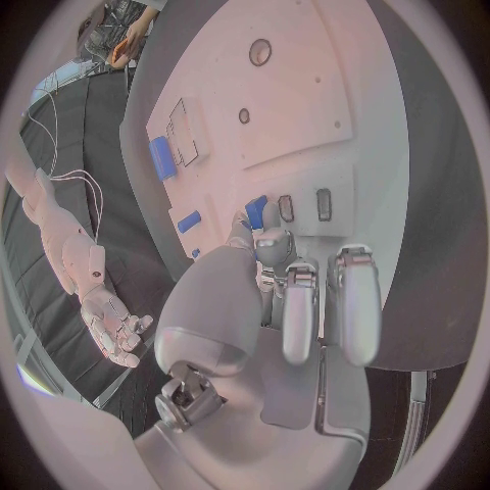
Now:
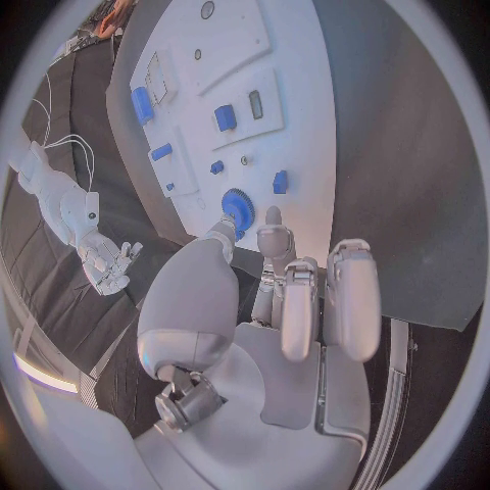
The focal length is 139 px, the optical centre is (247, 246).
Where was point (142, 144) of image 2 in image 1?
[161, 196]
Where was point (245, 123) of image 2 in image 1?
[307, 221]
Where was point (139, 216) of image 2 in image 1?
[153, 256]
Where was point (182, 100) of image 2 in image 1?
[216, 167]
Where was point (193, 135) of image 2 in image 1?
[230, 211]
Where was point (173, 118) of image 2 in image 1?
[203, 184]
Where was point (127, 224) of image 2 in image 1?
[140, 262]
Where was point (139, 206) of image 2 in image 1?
[153, 245]
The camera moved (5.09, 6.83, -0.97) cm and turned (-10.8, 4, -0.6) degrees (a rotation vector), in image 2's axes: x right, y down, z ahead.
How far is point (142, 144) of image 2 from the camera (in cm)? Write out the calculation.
In image 1: (161, 196)
Lens distortion: too large to triangulate
Depth by eye ~ 28.9 cm
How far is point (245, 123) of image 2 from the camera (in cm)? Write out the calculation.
In image 1: (307, 221)
Lens distortion: too large to triangulate
Depth by eye ~ 13.2 cm
